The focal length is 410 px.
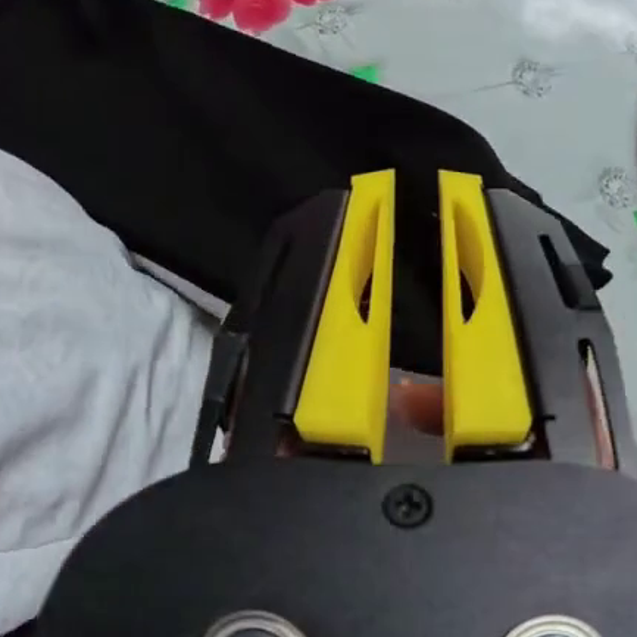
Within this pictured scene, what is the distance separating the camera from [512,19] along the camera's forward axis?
0.274 metres

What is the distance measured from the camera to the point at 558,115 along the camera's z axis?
0.276 meters

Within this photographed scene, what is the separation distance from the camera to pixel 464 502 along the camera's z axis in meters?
0.053

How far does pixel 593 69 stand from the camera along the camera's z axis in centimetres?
26.0

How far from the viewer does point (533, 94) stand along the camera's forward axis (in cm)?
28.0

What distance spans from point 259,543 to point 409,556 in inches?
0.76

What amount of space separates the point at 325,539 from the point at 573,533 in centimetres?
3.2

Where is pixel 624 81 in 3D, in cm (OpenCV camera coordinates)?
(26.9, -19.3, 25.2)

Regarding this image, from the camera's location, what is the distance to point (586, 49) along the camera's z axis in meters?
0.258

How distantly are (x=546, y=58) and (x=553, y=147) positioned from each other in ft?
0.286

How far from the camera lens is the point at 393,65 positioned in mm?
312

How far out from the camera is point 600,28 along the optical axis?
0.250 meters

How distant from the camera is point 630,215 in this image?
0.883ft

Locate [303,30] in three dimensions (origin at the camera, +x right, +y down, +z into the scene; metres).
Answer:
(-0.024, -0.272, 0.333)

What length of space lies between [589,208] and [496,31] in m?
0.182

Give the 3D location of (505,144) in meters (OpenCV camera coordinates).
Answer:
(0.153, -0.137, 0.292)

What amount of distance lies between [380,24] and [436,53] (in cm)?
6.4
